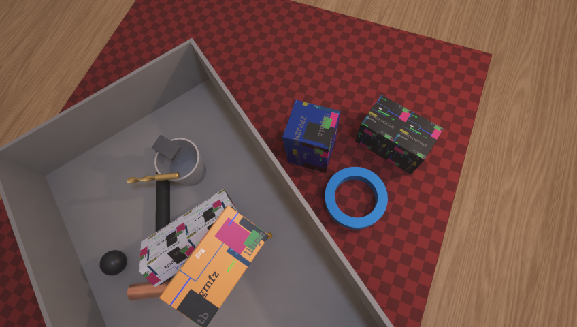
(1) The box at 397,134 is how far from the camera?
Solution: approximately 21.9 in
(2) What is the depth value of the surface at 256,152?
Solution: approximately 25.6 in
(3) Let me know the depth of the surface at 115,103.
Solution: approximately 24.4 in
